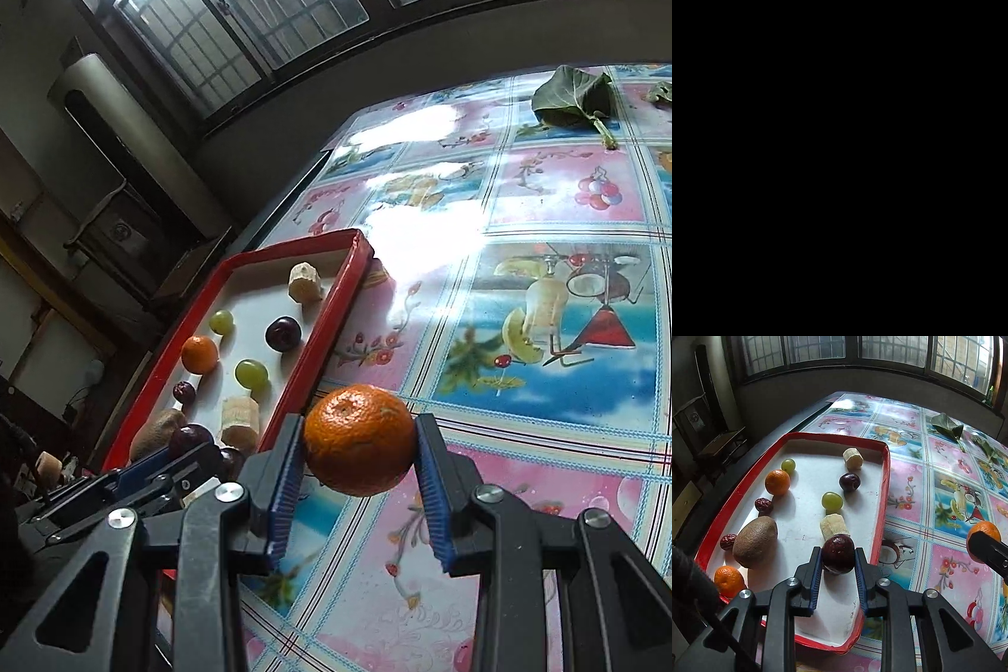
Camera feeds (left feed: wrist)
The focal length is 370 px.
The desk seen at (570, 418) lies at roughly 0.147 m from the camera.
Of the surface at (339, 152) and the mandarin seen at (359, 439), the more remote from the camera is the surface at (339, 152).
The surface at (195, 435) is at a depth of 0.200 m.
In camera coordinates, the surface at (173, 170) has a depth of 1.681 m.
The surface at (652, 324) lies at roughly 0.142 m from the camera.
In this image, the depth of the surface at (203, 397) is roughly 0.316 m.
